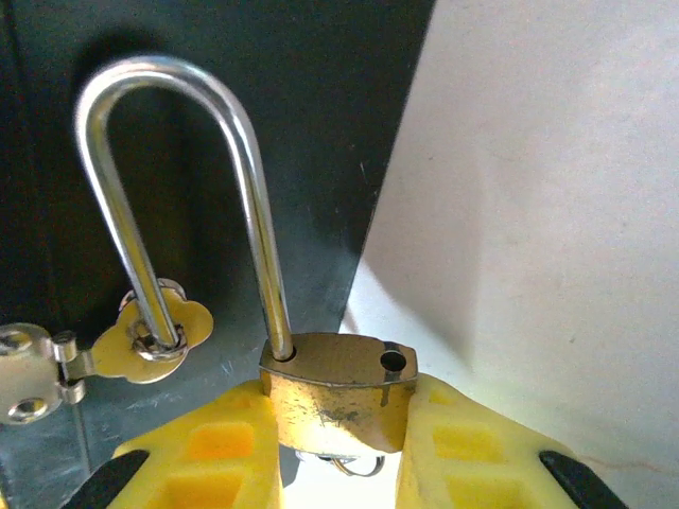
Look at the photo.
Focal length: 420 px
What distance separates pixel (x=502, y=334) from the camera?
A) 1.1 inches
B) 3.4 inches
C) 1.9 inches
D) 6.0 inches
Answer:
B
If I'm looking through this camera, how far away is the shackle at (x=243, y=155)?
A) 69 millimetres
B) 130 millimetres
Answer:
A
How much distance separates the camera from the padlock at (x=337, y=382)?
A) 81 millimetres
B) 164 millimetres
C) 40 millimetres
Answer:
A
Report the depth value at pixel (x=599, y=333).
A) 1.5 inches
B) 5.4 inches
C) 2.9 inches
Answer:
C
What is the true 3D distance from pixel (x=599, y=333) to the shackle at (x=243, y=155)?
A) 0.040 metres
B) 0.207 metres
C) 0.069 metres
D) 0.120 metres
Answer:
C
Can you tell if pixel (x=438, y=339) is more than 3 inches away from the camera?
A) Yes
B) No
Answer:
A
